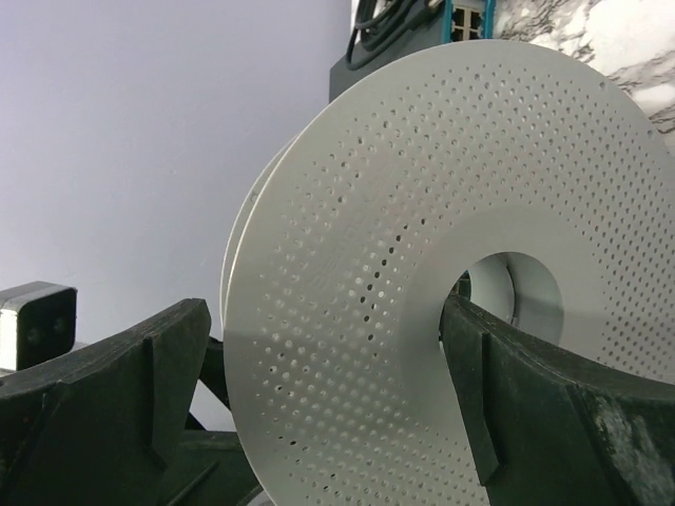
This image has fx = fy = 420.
**Question:** Would the white perforated spool @ (471, 152) survive a crop that discards the left half of the image?
(A) no
(B) yes
**Answer:** (B)

**Question:** To push the marble @ (624, 37) away from the white perforated spool @ (471, 152), which side of the marble @ (624, 37) does my hand go on, right or left, from the camera's view?
(A) left
(B) right
**Answer:** (A)

**Question:** Bucketing x into two bins where bin 0 is the right half, which does the marble @ (624, 37) fall in, column 0 or column 1?
(A) column 0
(B) column 1
**Answer:** (A)

**Question:** If this photo were rotated 180 degrees, which would then sit nearer the bottom edge, the white perforated spool @ (471, 152) or the marble @ (624, 37)?
(A) the white perforated spool
(B) the marble
**Answer:** (B)

**Question:** Suppose the image is rotated 180 degrees. Which of the white perforated spool @ (471, 152) or the marble @ (624, 37) would end up nearer the bottom edge?
(A) the white perforated spool
(B) the marble
**Answer:** (B)

